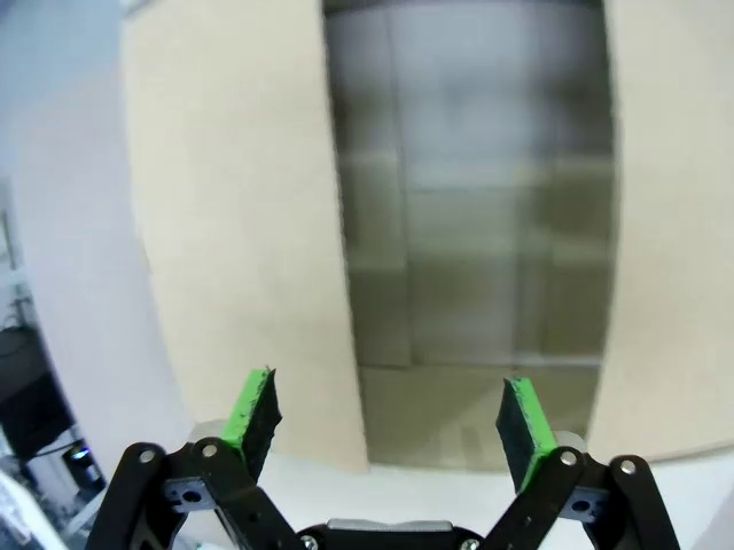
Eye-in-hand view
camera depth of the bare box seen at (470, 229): 25.5 centimeters.
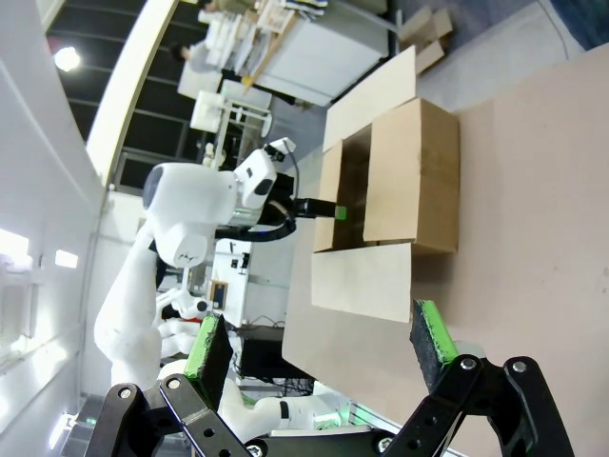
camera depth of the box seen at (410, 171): 53.4 centimeters.
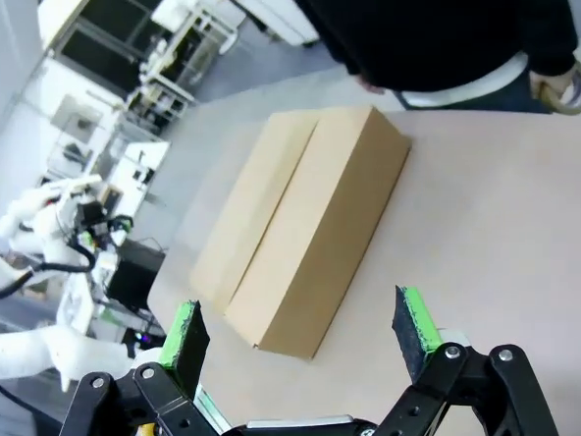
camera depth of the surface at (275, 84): 295.9 centimeters.
